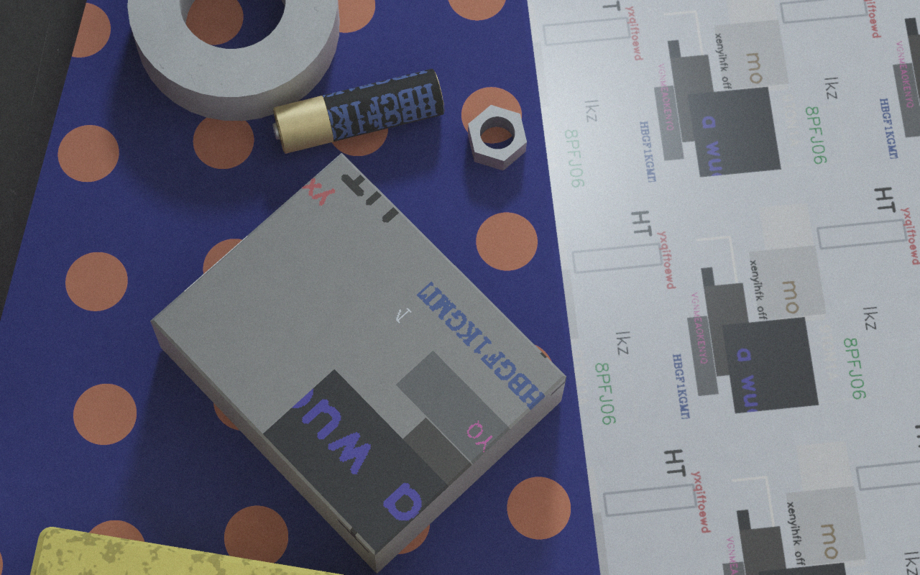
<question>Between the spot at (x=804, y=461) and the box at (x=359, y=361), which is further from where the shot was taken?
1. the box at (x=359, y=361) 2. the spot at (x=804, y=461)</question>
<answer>2.</answer>
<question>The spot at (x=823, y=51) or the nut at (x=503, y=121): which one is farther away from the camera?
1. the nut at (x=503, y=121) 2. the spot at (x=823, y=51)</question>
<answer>2.</answer>
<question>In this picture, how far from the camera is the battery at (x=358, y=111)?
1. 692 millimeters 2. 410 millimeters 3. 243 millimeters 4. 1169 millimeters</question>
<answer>1.</answer>
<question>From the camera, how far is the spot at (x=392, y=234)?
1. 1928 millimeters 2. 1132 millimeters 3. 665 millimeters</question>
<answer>3.</answer>
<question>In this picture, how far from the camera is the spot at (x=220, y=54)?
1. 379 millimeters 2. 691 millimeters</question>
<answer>2.</answer>
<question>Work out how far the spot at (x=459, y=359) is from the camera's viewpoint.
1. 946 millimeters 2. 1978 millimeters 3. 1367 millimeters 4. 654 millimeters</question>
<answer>4.</answer>
